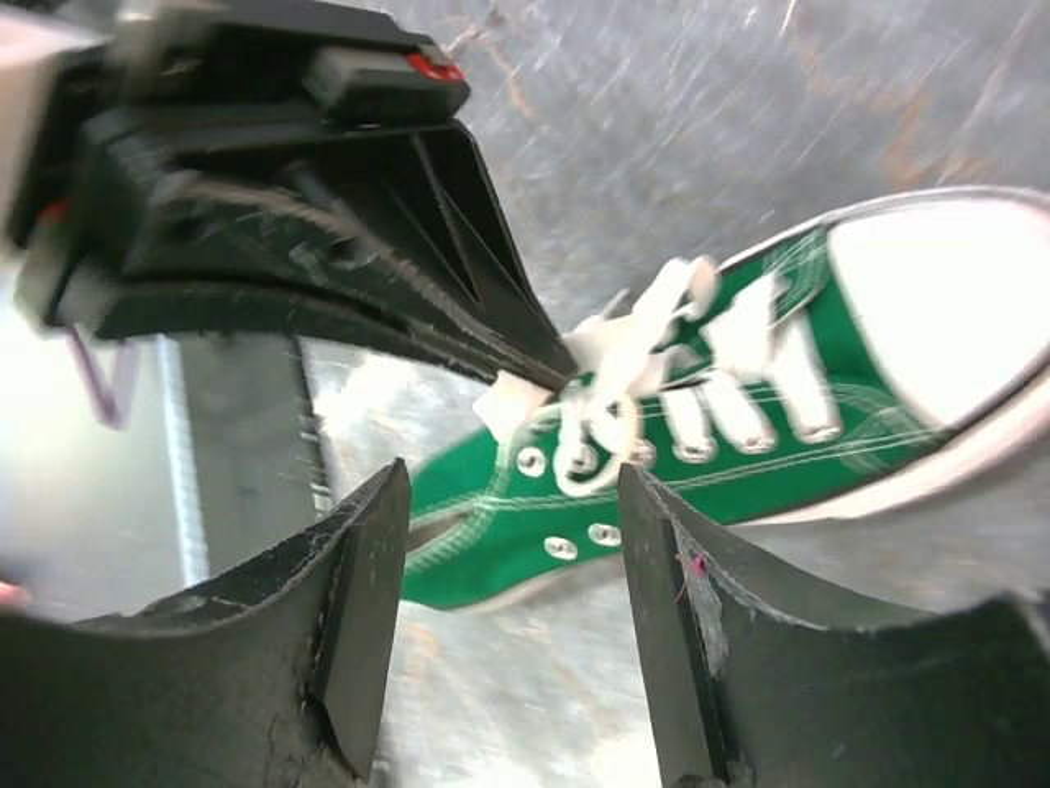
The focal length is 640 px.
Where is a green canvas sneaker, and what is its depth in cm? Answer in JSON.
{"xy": [837, 373], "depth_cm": 17.9}
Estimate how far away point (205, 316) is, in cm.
14.0
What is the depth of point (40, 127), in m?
0.107
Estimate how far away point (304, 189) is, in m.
0.133
